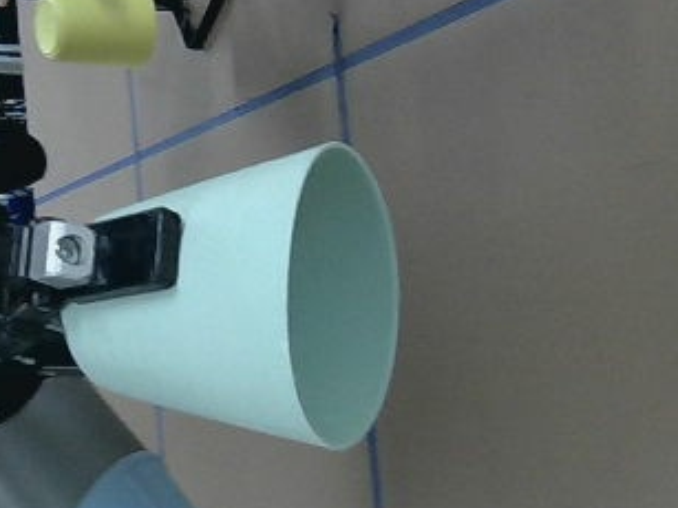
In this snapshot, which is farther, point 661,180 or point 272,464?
point 272,464

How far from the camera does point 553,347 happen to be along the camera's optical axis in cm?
59.3

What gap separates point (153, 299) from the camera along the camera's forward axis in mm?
318

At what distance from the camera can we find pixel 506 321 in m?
0.623

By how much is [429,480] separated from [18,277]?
1.413 feet

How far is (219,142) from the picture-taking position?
0.927m

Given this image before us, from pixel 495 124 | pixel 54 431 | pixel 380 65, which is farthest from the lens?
pixel 380 65

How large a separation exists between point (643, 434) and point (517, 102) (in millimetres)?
197

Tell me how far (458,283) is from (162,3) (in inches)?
19.16

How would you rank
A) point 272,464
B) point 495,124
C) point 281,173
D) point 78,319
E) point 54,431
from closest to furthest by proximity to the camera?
1. point 281,173
2. point 78,319
3. point 54,431
4. point 495,124
5. point 272,464

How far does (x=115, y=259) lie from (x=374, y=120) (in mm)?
425

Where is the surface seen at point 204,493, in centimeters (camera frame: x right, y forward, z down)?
(-13.3, 99.8, 23.8)

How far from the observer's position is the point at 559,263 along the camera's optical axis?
585mm

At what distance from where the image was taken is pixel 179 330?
31.2 cm

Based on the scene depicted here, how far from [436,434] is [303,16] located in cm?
33.3

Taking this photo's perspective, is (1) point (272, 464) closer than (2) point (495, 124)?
No

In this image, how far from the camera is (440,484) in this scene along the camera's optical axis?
684 mm

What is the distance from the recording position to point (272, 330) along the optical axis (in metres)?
0.287

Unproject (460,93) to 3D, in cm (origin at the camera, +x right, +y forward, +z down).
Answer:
(7.3, 64.7, -9.8)

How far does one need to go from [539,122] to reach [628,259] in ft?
0.316

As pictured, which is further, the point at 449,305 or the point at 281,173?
the point at 449,305

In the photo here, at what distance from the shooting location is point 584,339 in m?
0.574

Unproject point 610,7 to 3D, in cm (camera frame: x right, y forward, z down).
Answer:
(13.6, 54.7, -12.5)
